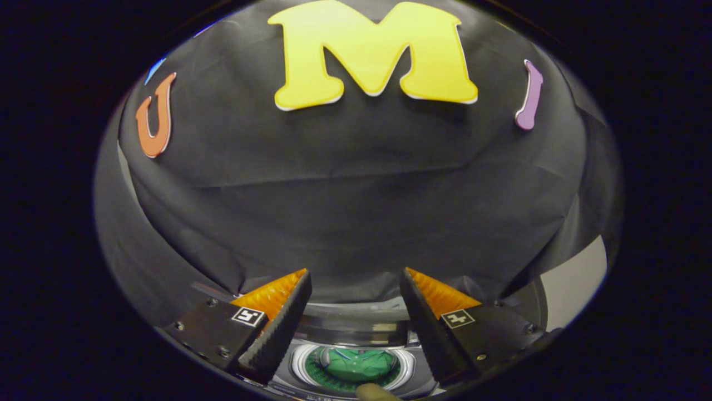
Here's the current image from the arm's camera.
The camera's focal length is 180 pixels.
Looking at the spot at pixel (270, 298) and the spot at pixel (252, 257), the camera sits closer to the spot at pixel (270, 298).
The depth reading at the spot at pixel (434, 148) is thirty-three centimetres.
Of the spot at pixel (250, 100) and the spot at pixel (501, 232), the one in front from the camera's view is the spot at pixel (250, 100).
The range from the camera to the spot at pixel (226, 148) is twenty-nine centimetres.
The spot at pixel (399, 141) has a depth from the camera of thirty-two centimetres.
